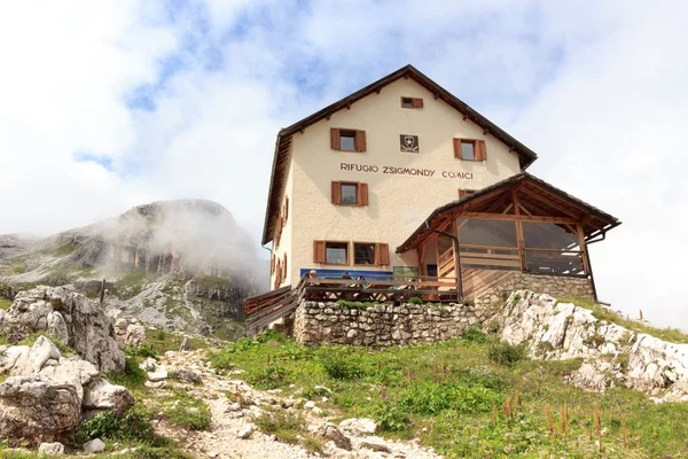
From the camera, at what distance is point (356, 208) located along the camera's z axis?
27766mm

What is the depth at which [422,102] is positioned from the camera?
30.8 m

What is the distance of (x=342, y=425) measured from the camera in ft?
37.9

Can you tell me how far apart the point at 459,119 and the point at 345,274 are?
12213 millimetres

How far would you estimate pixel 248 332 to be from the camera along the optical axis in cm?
2288

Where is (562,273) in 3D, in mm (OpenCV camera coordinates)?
(8746, 1768, 22953)

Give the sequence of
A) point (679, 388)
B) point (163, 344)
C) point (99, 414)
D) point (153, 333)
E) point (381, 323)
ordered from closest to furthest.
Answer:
point (99, 414) → point (679, 388) → point (381, 323) → point (163, 344) → point (153, 333)

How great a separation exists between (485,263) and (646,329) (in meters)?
8.68

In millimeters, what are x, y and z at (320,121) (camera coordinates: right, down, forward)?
(-1196, -5511, 29156)

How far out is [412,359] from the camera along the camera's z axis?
18.2 m

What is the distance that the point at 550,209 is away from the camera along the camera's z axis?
80.2ft

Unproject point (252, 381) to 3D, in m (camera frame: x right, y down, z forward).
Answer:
(-2.48, 4.14, 15.62)

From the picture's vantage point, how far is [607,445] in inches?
376

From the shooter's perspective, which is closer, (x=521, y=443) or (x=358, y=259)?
(x=521, y=443)

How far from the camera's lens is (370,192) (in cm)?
2822

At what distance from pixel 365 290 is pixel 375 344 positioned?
7.57 ft

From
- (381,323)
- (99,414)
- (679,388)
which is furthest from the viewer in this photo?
(381,323)

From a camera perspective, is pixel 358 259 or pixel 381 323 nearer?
pixel 381 323

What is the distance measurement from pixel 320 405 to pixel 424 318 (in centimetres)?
987

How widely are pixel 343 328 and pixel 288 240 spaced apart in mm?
7423

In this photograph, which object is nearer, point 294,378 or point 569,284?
point 294,378

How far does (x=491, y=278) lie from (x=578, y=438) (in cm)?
1321

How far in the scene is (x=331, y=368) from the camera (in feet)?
52.4
